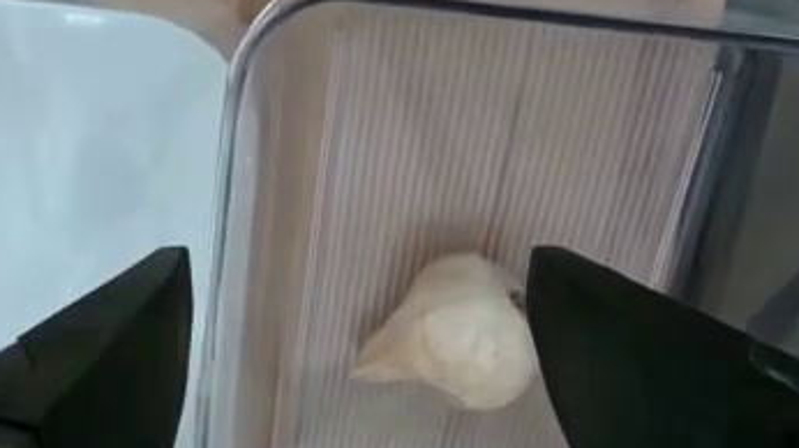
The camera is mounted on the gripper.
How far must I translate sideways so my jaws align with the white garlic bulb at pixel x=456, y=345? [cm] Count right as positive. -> +3.9
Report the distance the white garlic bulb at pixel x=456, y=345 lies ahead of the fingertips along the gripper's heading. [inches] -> 3.7
